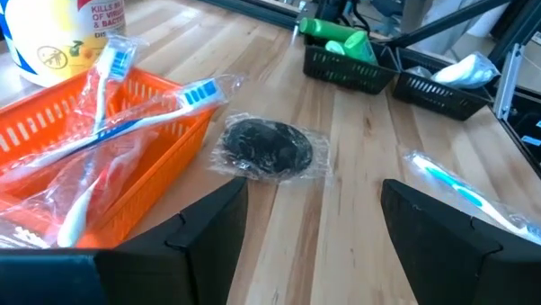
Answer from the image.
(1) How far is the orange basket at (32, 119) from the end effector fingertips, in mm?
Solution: 224
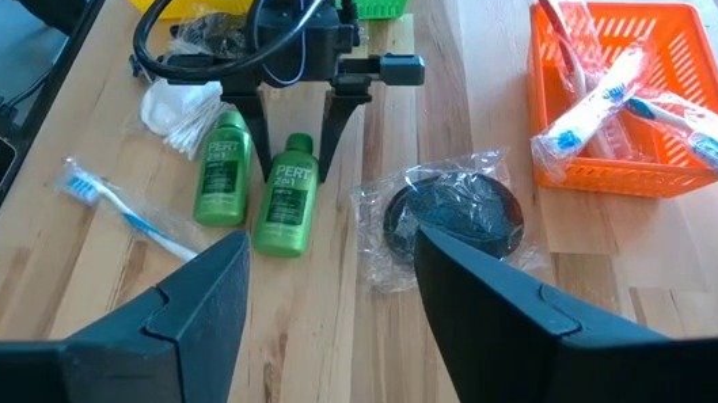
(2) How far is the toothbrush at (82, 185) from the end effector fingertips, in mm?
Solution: 320
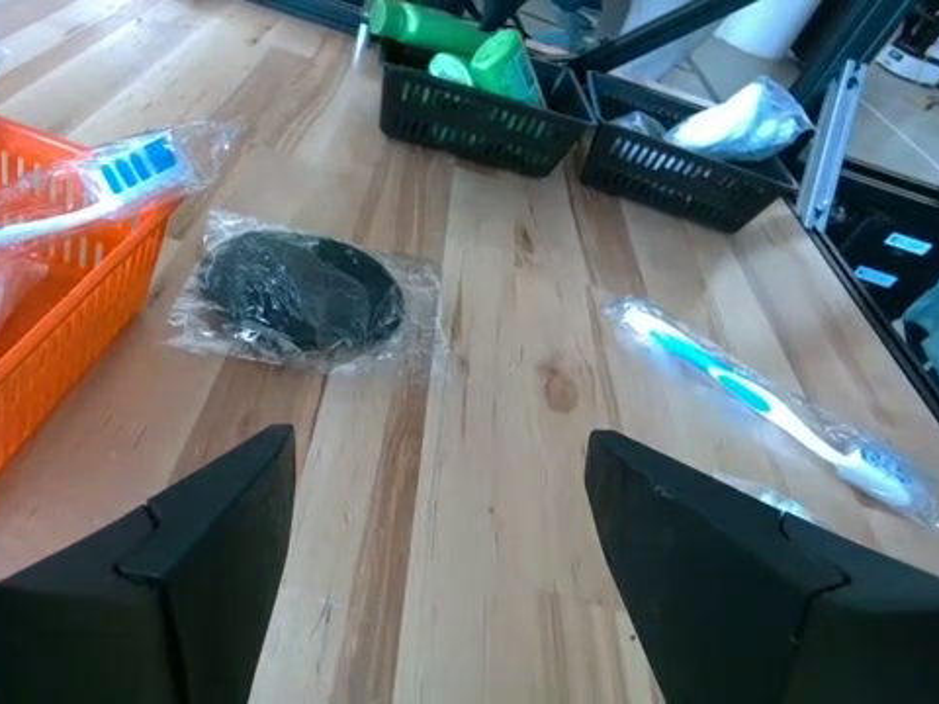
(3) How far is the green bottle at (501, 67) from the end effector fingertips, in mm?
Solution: 375
